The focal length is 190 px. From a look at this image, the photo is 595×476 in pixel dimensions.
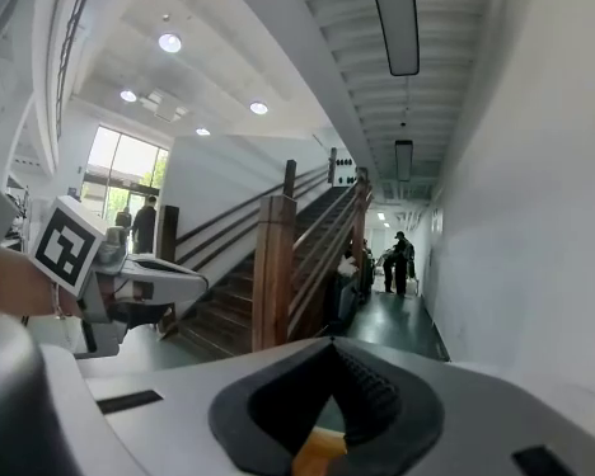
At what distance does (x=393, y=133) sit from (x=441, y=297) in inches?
88.01

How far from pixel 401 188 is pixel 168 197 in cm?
384.5

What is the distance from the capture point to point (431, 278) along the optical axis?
2665mm

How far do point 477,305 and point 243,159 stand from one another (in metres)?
3.12

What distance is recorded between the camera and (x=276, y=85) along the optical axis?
427.4 centimetres

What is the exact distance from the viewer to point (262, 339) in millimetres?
1064

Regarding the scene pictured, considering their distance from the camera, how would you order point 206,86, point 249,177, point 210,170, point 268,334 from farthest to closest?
1. point 206,86
2. point 249,177
3. point 210,170
4. point 268,334

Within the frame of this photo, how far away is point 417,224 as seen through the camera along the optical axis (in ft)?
12.73

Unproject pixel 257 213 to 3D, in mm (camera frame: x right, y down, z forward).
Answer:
(-625, -374, 3031)

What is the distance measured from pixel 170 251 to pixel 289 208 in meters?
1.49

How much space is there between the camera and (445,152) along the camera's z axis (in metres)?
2.11

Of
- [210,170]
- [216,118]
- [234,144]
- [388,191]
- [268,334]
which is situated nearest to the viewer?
[268,334]

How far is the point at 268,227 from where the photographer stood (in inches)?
41.85

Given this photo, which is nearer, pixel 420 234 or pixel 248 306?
pixel 248 306

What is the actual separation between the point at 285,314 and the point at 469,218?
5.421 feet

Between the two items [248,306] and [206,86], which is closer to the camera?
[248,306]

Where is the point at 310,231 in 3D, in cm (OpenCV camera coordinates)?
(10.0, -5.0, 148.1)

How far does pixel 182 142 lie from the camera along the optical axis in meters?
1.90

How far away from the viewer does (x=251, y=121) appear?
597.7 centimetres

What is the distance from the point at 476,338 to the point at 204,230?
2.78 metres

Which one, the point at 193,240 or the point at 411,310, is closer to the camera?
the point at 193,240

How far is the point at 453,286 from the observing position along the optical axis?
5.039 feet

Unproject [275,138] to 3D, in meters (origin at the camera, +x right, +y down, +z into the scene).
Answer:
(-0.433, -1.738, 3.259)
